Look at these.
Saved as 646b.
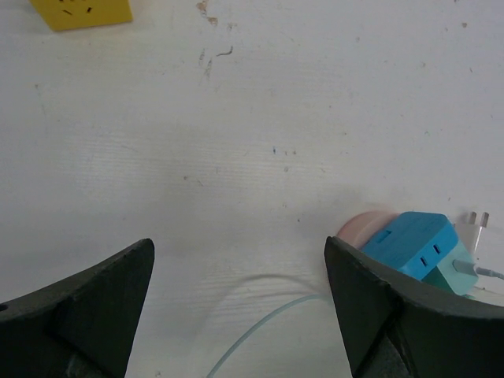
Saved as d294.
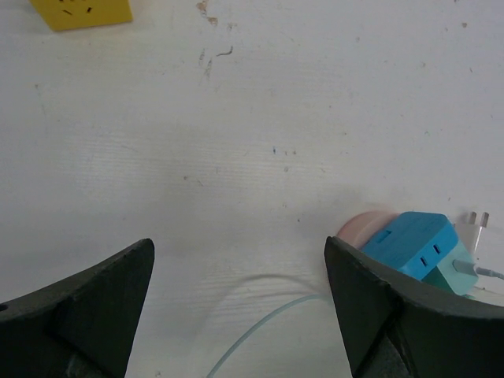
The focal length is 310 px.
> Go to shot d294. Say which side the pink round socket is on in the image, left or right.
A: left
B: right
B
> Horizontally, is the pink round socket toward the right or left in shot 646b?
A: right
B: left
A
